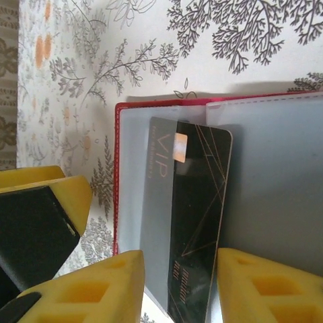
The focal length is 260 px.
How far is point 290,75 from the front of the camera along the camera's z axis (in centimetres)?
8.1

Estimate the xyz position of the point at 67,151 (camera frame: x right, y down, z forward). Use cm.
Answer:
(-9.1, -1.0, 26.1)

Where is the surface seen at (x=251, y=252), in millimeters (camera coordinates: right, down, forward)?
(32, 32, 91)

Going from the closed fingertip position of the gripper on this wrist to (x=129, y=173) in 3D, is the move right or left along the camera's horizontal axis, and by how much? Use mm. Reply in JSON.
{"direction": "left", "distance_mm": 26}

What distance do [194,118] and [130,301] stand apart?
0.074 metres

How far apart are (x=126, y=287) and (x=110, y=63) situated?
0.505 feet

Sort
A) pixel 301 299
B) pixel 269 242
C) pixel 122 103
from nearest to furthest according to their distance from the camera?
pixel 301 299 < pixel 269 242 < pixel 122 103

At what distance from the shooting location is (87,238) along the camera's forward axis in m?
0.228

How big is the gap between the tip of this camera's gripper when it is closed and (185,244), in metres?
0.020

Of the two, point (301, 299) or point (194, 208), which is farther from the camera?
point (194, 208)

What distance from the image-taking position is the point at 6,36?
0.493 m

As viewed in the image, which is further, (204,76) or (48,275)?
(48,275)

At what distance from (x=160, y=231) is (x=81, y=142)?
131 millimetres

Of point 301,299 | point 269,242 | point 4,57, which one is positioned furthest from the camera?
point 4,57

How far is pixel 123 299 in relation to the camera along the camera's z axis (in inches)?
2.48

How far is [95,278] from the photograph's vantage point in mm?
72

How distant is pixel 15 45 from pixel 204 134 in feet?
1.766

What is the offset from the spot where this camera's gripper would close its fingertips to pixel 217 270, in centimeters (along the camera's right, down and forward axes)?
(1.3, 0.4, 0.0)

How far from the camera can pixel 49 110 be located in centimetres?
30.8

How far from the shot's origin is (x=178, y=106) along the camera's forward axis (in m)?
0.122

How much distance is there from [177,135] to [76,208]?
77 millimetres

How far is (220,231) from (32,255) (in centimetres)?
9.5

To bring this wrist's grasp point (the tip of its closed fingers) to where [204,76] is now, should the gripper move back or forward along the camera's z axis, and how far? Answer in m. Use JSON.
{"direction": "forward", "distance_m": 0.019}

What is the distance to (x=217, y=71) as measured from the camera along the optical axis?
106mm

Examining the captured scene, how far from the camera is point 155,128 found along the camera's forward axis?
0.430 feet

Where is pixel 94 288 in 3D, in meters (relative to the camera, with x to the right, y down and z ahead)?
(-0.018, 0.035, 0.073)

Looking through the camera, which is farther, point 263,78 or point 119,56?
point 119,56
